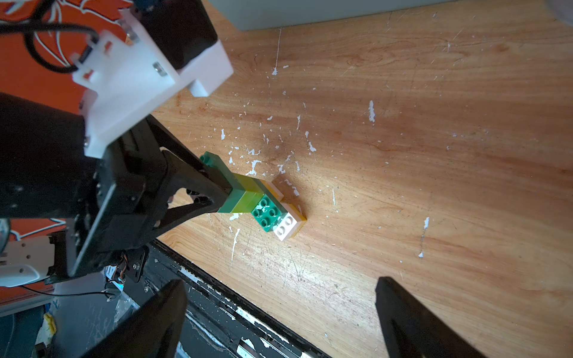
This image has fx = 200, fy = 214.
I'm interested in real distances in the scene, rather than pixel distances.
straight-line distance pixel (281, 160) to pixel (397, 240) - 0.180 meters
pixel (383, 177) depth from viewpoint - 0.246 meters
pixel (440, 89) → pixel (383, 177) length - 0.113 meters
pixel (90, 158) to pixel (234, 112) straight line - 0.273 meters
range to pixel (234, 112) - 0.371 meters
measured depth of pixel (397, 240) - 0.231 meters
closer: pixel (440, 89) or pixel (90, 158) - pixel (90, 158)
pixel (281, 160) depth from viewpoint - 0.313 meters
